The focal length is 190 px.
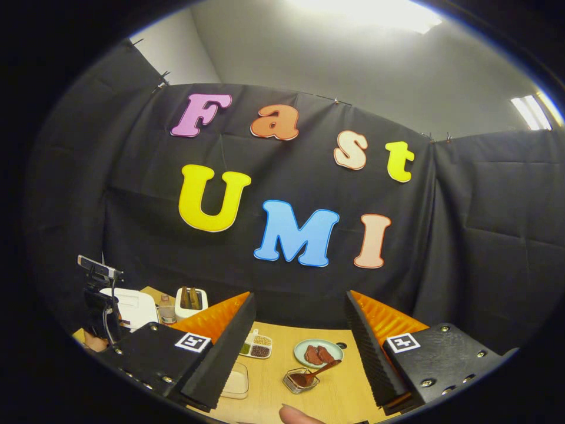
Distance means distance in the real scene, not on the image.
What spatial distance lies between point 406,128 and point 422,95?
1130 millimetres

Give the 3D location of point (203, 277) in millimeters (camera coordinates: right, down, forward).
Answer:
(-375, 339, 790)

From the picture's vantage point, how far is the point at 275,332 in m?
0.694

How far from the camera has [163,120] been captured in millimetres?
710

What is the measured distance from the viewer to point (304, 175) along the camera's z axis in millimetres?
827

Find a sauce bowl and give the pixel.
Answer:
[299, 380]

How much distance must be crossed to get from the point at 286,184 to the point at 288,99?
1.768 ft

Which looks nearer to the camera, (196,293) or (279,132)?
(196,293)

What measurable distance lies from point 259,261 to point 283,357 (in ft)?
1.591

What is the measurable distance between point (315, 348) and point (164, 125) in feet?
4.375

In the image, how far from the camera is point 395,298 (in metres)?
0.827

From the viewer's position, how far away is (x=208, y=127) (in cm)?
77.2

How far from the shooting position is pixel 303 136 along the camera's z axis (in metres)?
0.838

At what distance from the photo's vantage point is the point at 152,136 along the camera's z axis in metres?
0.707

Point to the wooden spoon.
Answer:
(323, 370)

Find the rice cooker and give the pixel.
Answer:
(130,307)

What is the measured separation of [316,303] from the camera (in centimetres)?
81.5

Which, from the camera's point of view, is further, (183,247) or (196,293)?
(183,247)

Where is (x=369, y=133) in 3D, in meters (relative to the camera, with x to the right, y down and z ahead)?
(0.474, -0.504, 0.894)
